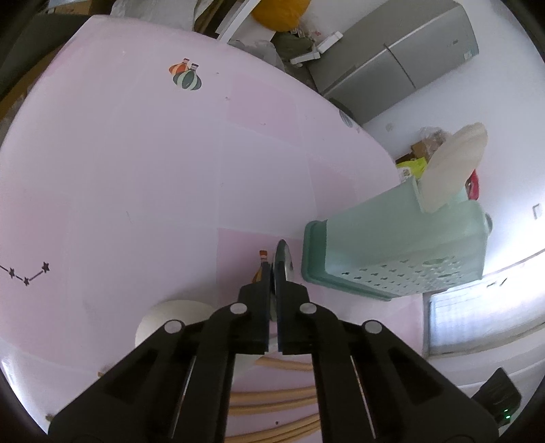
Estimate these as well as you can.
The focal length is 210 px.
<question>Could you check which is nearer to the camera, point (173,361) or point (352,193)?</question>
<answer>Point (173,361).</answer>
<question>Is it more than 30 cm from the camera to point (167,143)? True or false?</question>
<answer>False.</answer>
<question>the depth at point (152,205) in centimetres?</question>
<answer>12.1 cm.</answer>
